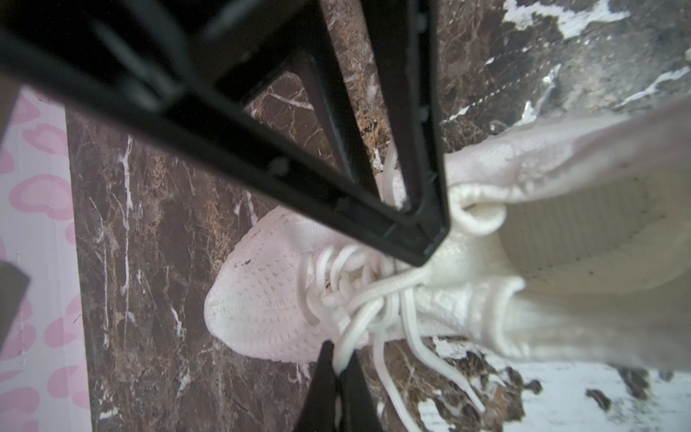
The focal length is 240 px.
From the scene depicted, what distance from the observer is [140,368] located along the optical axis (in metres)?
0.242

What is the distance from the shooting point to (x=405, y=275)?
7.5cm

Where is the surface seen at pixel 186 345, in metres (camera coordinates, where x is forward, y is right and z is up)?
(0.216, -0.133, -0.108)

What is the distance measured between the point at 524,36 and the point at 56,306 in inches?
20.33

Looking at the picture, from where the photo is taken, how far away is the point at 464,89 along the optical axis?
134mm

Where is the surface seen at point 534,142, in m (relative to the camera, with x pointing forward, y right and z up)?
(0.089, 0.073, 0.025)

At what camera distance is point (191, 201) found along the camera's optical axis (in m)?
0.219

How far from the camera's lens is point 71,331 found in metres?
0.300

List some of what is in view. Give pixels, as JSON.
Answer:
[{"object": "lace", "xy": [346, 338]}]

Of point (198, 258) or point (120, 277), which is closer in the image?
point (198, 258)

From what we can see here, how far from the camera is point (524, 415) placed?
119mm

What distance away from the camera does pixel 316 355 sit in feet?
0.425

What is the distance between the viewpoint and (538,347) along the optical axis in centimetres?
6.2

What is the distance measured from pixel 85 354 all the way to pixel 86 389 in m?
0.037

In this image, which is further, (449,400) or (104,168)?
(104,168)

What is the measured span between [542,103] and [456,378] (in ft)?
0.456

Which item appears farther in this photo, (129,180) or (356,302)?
(129,180)

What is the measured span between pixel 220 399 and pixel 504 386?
0.204m
